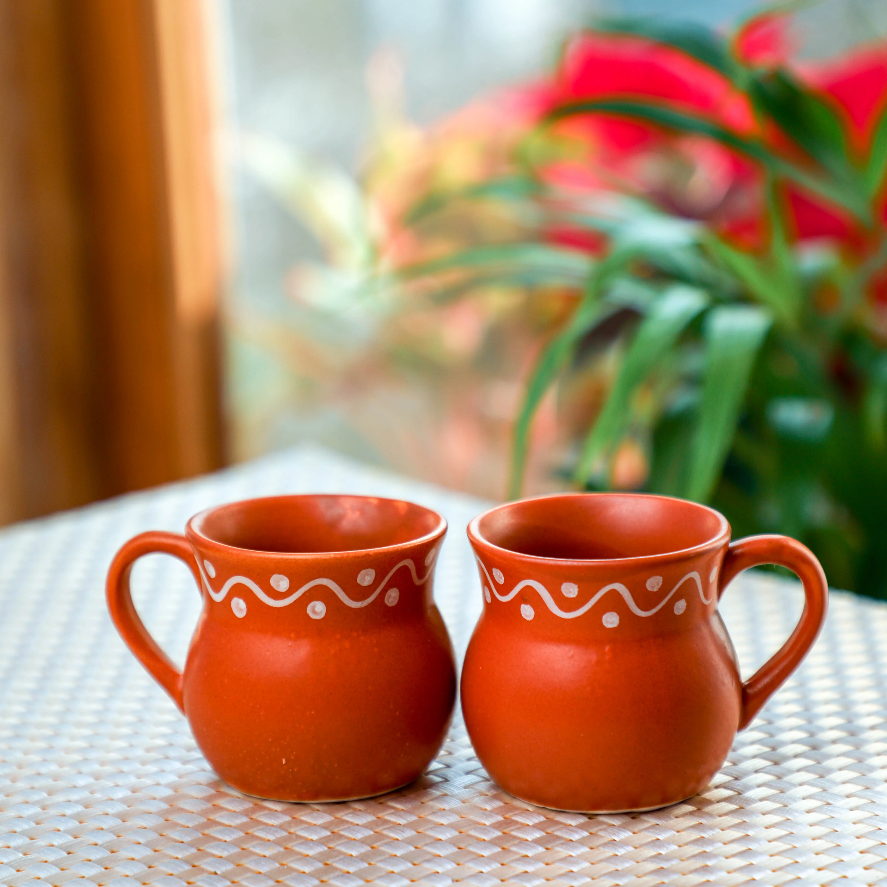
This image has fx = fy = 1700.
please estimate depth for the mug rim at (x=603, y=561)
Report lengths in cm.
49.0
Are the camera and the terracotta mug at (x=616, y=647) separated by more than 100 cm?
Nope.
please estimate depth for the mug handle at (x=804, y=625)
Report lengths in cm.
52.8
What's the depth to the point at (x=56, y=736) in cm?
58.3
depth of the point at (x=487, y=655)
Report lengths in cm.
51.8
